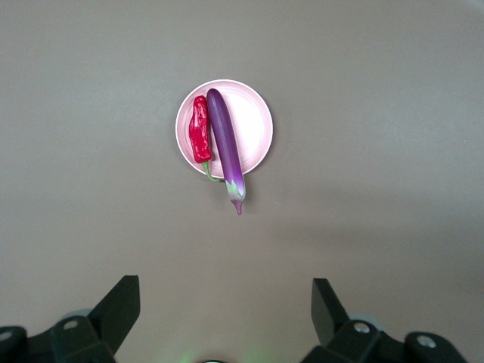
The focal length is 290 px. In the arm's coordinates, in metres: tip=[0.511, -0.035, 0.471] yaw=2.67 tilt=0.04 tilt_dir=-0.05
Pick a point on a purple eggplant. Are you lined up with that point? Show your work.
Purple eggplant: pixel (221, 121)
Spot straight below the gripper: (247, 190)
Gap right in the picture ≈ -0.046 m
Gap up in the picture ≈ 0.144 m
Picture right, in the arm's axes = (cos(yaw), sin(yaw)) = (cos(2.67), sin(2.67)) = (-0.891, 0.454)
Picture up, in the arm's axes = (-sin(yaw), cos(yaw)) = (-0.454, -0.891)
Move = gap right × picture right + gap up × picture up = -0.046 × (-0.891, 0.454) + 0.144 × (-0.454, -0.891) = (-0.024, -0.149) m
New position = tip + move = (0.511, -0.035) + (-0.024, -0.149) = (0.487, -0.184) m
Length of the move = √((-0.024)² + (-0.149)²) = 0.151 m
Lined up (within 0.02 m)? 0.151 ≥ 0.02, so no
